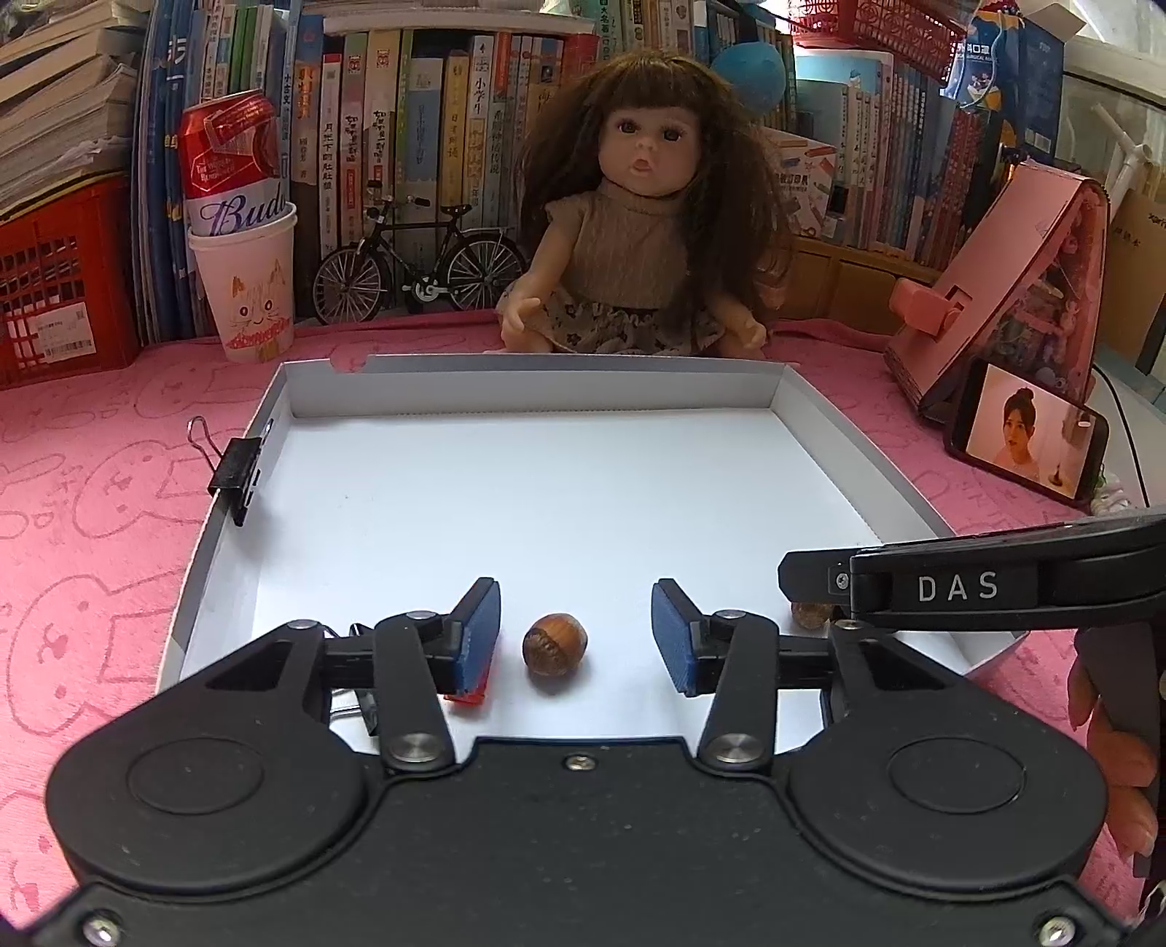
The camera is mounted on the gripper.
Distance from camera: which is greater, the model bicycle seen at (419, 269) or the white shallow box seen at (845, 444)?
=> model bicycle
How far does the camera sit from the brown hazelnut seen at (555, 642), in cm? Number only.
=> 16
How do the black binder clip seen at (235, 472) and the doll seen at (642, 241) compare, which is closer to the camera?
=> black binder clip
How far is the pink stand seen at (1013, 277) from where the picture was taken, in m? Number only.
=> 0.30
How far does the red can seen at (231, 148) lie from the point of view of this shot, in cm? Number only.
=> 23
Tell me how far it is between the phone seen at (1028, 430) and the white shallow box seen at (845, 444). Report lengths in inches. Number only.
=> 8
